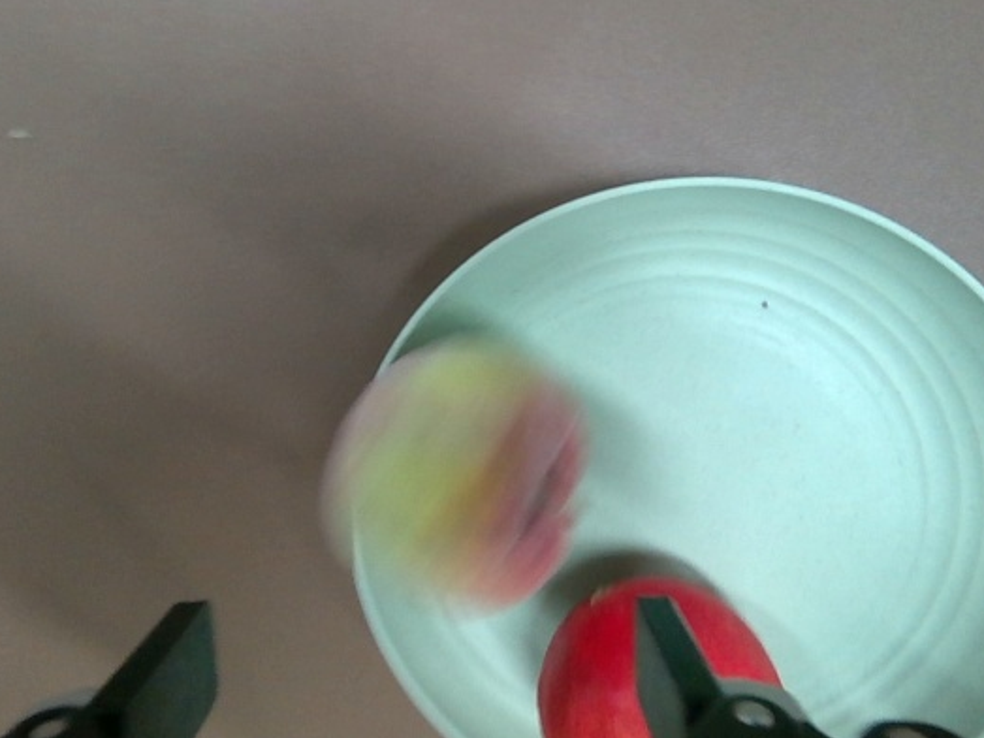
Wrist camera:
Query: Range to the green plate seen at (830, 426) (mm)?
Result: 234mm
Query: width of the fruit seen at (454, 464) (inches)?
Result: 3.0in
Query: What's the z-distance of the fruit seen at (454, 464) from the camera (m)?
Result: 0.212m
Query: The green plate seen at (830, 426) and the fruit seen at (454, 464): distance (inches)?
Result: 4.8in
